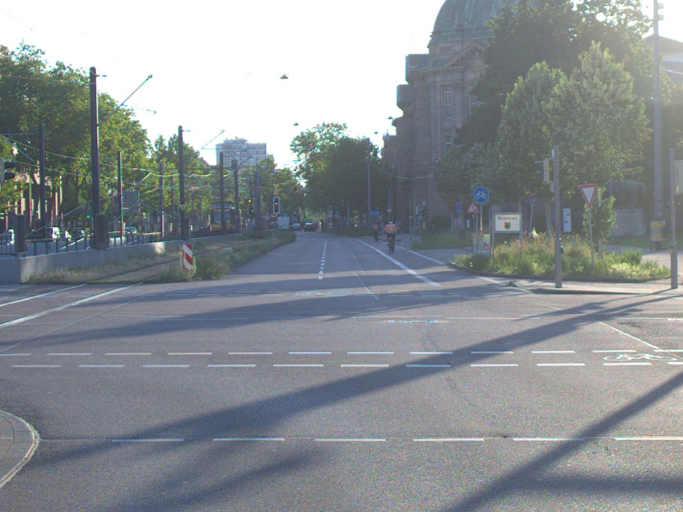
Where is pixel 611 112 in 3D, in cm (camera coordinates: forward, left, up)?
(5734, -916, 484)

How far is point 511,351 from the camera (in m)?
20.0

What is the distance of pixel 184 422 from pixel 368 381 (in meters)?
3.74

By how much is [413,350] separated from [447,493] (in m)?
10.8

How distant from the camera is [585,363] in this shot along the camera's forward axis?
18.6m

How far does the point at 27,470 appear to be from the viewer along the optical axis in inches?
416

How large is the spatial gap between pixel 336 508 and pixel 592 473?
6.57 ft

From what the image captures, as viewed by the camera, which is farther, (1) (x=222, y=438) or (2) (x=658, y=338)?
(2) (x=658, y=338)

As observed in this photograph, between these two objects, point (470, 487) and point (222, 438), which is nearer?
point (470, 487)

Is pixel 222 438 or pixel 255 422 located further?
pixel 255 422

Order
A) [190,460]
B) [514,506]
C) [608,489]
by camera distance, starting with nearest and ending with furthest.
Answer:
[514,506], [608,489], [190,460]

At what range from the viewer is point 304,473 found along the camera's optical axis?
1057cm

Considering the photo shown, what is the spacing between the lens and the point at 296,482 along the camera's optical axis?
1015 centimetres

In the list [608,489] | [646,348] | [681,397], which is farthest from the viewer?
[646,348]

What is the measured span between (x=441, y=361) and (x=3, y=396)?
18.6 feet

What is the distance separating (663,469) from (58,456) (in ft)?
13.0

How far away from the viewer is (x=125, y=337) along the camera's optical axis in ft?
74.3

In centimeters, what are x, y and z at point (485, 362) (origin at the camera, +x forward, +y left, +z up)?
(1889, -160, -117)

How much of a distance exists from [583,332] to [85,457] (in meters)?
13.2

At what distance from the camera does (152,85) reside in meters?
61.2

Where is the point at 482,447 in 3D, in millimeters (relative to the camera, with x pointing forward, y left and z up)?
(11643, -969, -1310)

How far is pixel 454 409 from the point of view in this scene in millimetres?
14077

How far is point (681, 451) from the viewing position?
37.8ft
